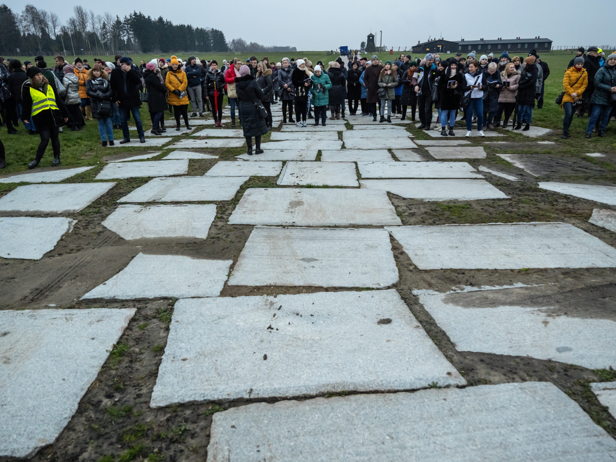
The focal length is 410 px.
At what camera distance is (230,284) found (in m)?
3.21

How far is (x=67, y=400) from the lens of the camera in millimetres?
2070

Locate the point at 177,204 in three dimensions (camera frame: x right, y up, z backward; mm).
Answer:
(-1612, 326, -5044)

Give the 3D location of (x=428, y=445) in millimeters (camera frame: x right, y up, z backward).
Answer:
(521, -924, -1760)

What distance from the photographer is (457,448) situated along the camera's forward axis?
68.6 inches

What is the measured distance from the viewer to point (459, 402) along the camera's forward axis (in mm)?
1996

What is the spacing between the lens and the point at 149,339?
2565mm

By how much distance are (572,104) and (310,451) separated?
9.62 meters

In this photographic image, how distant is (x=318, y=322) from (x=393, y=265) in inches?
41.6

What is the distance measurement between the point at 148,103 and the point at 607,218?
906 cm

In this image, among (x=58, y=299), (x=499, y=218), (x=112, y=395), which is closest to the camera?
(x=112, y=395)

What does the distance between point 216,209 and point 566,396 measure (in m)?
3.85

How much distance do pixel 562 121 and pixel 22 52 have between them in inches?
3587

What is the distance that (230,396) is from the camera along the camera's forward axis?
6.78ft

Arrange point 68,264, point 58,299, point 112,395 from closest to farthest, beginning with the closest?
point 112,395, point 58,299, point 68,264

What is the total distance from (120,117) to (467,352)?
9.49 meters

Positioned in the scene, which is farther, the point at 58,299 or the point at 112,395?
the point at 58,299

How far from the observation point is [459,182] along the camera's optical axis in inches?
228

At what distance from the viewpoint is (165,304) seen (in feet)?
9.65

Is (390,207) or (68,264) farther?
(390,207)

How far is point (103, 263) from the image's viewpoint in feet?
11.9

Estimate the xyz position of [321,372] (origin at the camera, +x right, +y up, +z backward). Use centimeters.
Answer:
(8, -77, -221)

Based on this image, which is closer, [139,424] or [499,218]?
[139,424]
